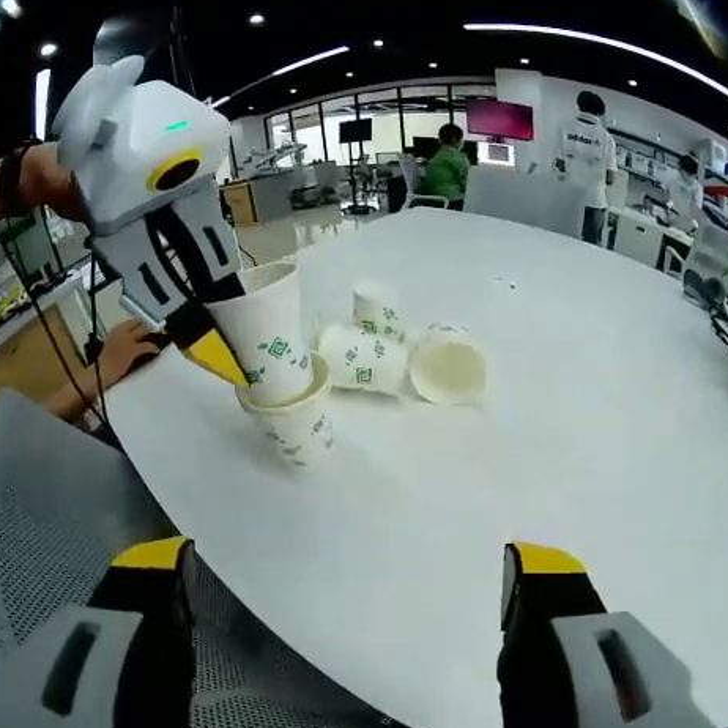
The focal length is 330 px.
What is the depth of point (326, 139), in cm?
435.1
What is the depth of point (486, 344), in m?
0.403
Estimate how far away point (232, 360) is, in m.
0.201
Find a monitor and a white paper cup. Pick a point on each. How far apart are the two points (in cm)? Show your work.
Monitor: at (490, 118), depth ≈ 176.1 cm
White paper cup: at (448, 374), depth ≈ 31.6 cm
Offset across the image ≈ 228.2 cm
Depth offset = 176.1 − 31.6 = 144.5 cm
Total distance = √(offset across the image² + depth offset²) = √(228.2² + 144.5²) = 270.1 cm
